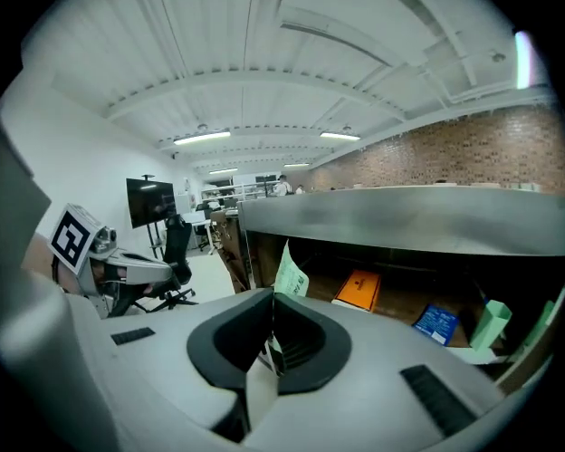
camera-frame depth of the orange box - 29.3 centimeters
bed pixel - can't see any bed
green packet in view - yes
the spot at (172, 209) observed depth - 226.9 centimeters
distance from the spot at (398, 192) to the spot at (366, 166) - 435.3 centimeters
